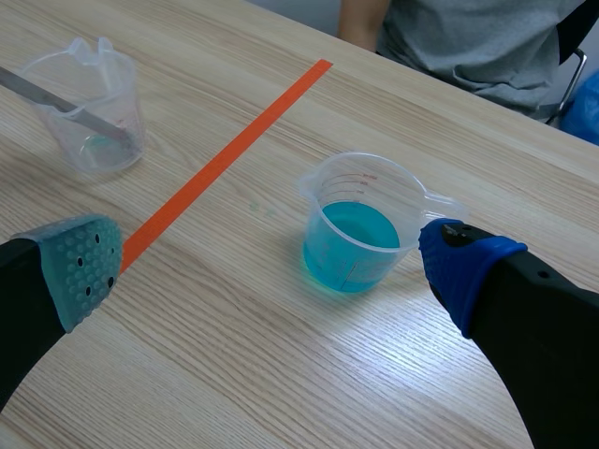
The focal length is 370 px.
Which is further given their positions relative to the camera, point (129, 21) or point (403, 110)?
point (129, 21)

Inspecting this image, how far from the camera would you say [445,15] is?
0.656 meters

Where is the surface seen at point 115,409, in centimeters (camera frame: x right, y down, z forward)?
(-13.0, 12.8, 24.9)

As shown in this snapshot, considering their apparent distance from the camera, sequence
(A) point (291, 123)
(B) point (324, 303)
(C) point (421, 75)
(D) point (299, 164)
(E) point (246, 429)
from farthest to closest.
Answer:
(C) point (421, 75), (A) point (291, 123), (D) point (299, 164), (B) point (324, 303), (E) point (246, 429)

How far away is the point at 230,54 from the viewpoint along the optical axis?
490 millimetres

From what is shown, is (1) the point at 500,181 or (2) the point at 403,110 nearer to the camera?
(1) the point at 500,181

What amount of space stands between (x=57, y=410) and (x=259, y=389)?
5.39 inches

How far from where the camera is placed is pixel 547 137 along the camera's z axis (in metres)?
0.460

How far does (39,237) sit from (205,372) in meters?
0.215

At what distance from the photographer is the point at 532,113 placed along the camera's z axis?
77.2cm

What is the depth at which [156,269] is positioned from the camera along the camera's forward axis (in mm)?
309

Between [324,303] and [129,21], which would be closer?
[324,303]

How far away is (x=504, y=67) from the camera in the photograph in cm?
68.9

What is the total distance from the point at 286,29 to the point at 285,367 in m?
0.475

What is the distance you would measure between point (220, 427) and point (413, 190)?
0.727ft

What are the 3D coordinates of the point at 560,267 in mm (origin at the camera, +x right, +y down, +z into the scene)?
(248, 44, 351)

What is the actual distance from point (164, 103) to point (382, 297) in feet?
1.069

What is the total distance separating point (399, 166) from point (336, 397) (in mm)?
180

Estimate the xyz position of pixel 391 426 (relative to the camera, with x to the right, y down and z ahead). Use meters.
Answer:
(0.062, 0.146, 0.260)

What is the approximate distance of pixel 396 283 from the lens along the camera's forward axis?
12.73 inches

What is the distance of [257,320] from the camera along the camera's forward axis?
0.293 meters

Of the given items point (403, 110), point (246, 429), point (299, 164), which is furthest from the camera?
point (403, 110)

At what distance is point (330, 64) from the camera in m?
0.500
